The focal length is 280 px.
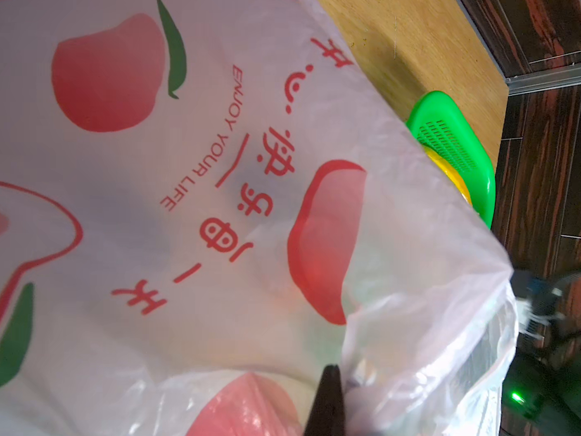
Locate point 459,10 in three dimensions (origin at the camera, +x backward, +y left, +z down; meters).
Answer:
(-0.455, -0.303, -0.347)

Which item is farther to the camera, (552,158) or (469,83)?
(552,158)

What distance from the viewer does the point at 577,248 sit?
510 mm

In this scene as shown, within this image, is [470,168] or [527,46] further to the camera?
[527,46]

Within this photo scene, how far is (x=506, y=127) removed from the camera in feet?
2.18

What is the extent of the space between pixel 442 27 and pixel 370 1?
18.5 cm

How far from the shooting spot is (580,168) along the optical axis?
52.4cm

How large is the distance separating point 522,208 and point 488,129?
214 mm

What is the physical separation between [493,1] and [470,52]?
0.272ft

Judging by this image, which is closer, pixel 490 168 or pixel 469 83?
pixel 490 168

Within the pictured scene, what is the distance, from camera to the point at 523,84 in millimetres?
626

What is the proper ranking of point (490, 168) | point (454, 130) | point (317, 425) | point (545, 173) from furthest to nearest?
point (545, 173) → point (490, 168) → point (454, 130) → point (317, 425)

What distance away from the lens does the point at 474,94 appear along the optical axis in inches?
20.27

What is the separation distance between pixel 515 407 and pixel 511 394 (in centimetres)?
1.5

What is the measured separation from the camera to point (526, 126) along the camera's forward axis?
625mm

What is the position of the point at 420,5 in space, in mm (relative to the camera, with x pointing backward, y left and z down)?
(-390, -194, -296)

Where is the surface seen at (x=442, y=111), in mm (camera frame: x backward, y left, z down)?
(-287, -171, -111)

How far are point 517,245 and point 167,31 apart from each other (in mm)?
789

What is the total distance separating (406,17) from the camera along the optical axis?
37.7cm

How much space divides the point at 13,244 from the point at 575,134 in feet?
2.94

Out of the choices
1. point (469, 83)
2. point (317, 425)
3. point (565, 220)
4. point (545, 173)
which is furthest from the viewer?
point (545, 173)

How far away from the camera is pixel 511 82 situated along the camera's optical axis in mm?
638

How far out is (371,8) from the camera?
0.34m
